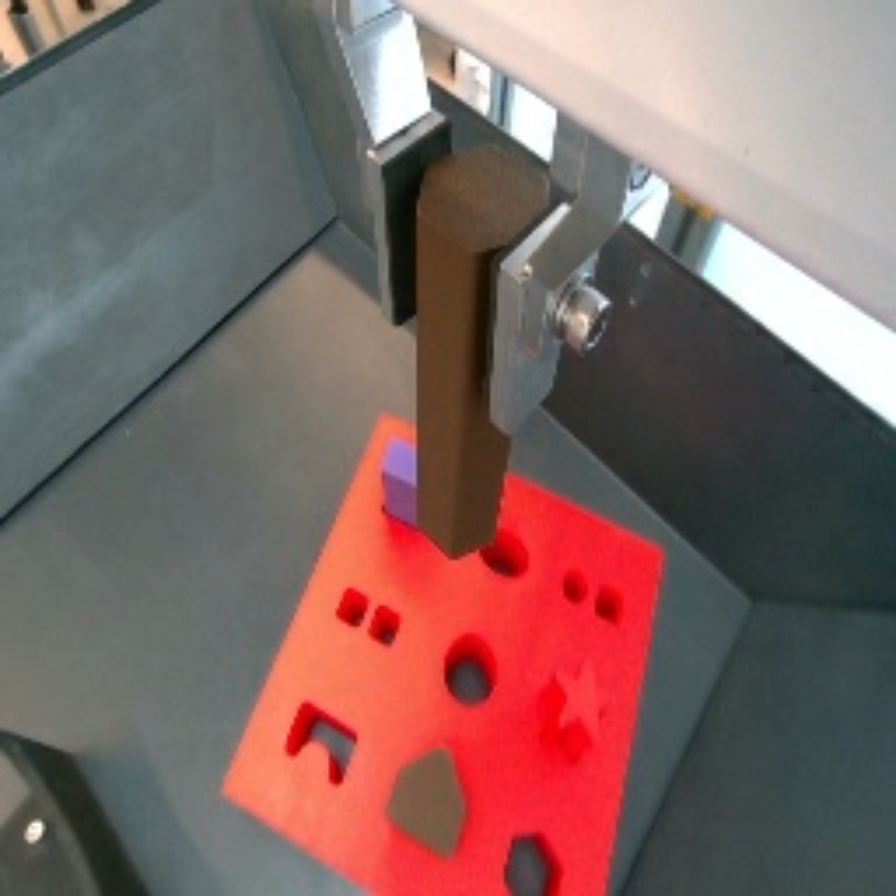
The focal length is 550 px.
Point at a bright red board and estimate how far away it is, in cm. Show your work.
Location: (530, 761)
Endpoints: (294, 617), (625, 760)
Apparent size = √((625 − 294)² + (760 − 617)²) = 361 px
Real size ≈ 22.9 cm
Distance from the camera = focal length × real size / apparent size = 550 × 22.9 / 361 = 34.9 cm
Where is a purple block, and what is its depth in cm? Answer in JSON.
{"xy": [400, 467], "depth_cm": 36.8}
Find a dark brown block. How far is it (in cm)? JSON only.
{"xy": [474, 204], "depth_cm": 12.8}
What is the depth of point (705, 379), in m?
0.40
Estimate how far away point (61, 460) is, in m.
0.47
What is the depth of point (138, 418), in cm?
49.7
